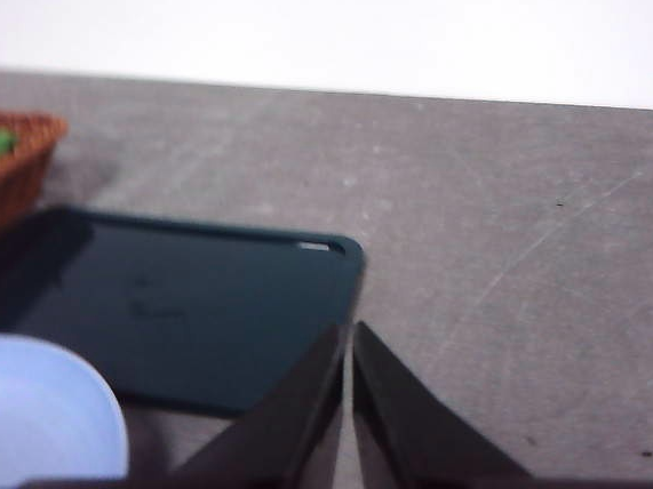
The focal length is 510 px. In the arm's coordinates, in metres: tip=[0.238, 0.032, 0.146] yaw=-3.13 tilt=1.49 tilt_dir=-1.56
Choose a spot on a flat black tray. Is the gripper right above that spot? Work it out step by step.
Flat black tray: pixel (189, 319)
Spot straight below the gripper: below the picture
Offset right in the picture ≈ -0.101 m
Offset up in the picture ≈ 0.156 m
Picture right, in the arm's axes = (cos(yaw), sin(yaw)) = (cos(-3.13), sin(-3.13)) = (-1.000, -0.012)
Picture up, in the arm's axes = (-sin(yaw), cos(yaw)) = (0.012, -1.000)
Move = offset right × picture right + offset up × picture up = -0.101 × (-1.000, -0.012) + 0.156 × (0.012, -1.000) = (0.103, -0.155) m
New position = tip + move = (0.238, 0.032) + (0.103, -0.155) = (0.341, -0.123) m
Distance to move = √(0.103² + (-0.155)²) = 0.186 m
Lined up (within 0.02 m)? 0.186 ≥ 0.02, so no
